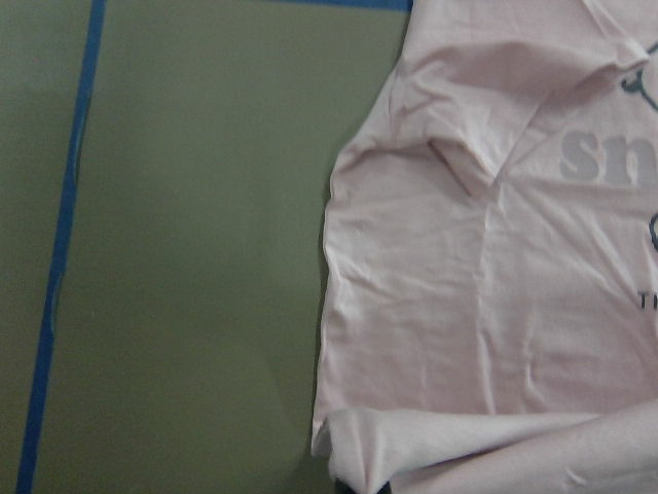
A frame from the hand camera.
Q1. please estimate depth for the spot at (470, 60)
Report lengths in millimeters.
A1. 310 millimeters.

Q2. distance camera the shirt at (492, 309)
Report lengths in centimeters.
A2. 29.3 centimeters.

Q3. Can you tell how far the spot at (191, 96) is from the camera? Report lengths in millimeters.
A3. 309 millimeters.

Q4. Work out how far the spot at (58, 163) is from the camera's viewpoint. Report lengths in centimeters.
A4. 30.5 centimeters.

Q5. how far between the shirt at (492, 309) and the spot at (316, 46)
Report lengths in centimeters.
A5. 20.2 centimeters.

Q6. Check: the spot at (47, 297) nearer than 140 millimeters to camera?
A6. No.

